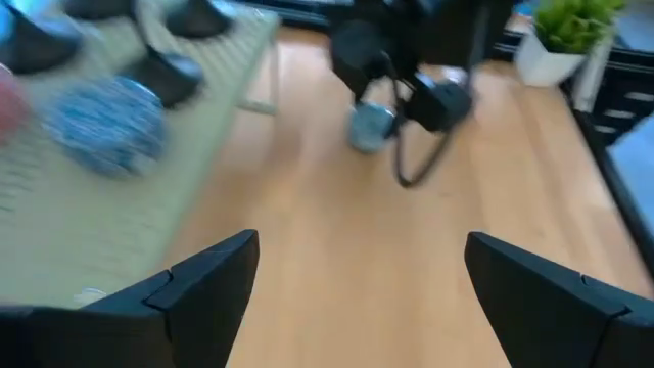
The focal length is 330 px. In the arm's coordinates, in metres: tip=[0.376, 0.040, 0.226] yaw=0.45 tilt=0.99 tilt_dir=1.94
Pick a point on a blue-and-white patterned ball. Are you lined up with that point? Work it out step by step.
Blue-and-white patterned ball: pixel (105, 122)
Spot straight below the gripper: (311, 362)
Error right in the picture: about -0.138 m
Error up in the picture: about 0.098 m
Picture right, in the arm's axes = (cos(yaw), sin(yaw)) = (cos(0.45), sin(0.45)) = (0.900, 0.435)
Picture up, in the arm's axes = (-sin(yaw), cos(yaw)) = (-0.435, 0.900)
Move = error right * picture right + error up * picture up = -0.138 * (0.900, 0.435) + 0.098 * (-0.435, 0.900) = (-0.167, 0.028) m
Target = tip + move = (0.376, 0.040) + (-0.167, 0.028) = (0.209, 0.068) m
Length of the move = sqrt((-0.167)^2 + 0.028^2) = 0.169 m
Lined up (within 0.02 m)? 0.169 >= 0.02, so no
